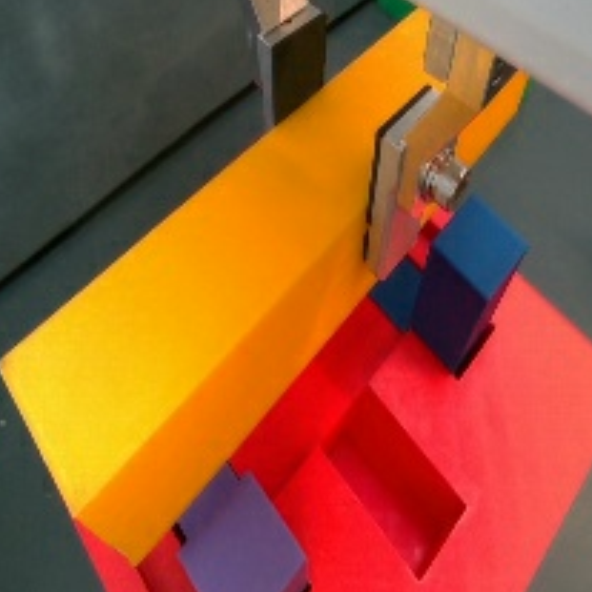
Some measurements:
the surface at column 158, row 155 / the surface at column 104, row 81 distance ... 56 millimeters
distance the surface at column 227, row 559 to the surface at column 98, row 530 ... 57 millimeters
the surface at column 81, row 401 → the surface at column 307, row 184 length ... 71 millimeters
